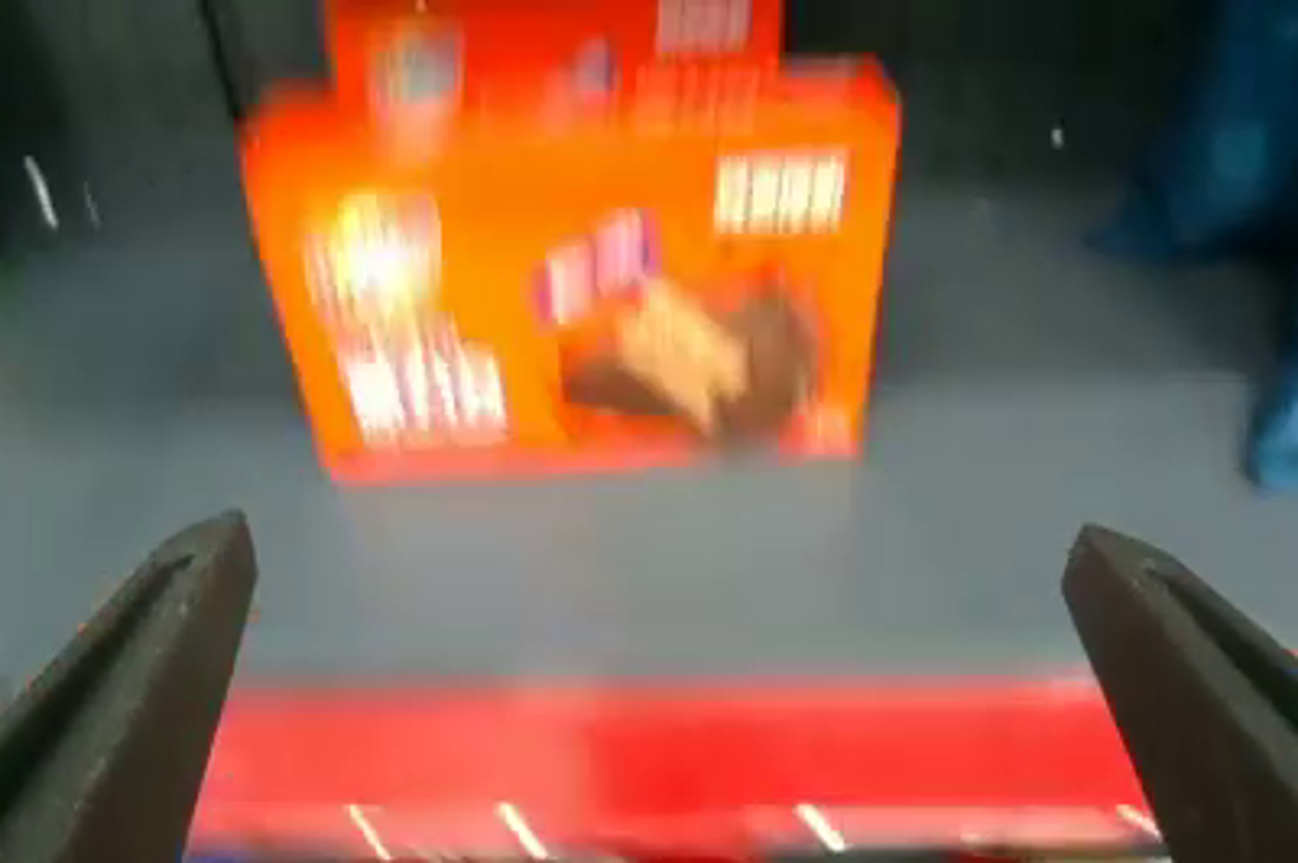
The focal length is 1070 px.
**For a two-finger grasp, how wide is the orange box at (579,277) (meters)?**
approx. 0.103 meters

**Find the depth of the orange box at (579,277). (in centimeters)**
approx. 29.1 centimeters

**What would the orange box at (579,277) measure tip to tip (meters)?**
approx. 0.167 meters

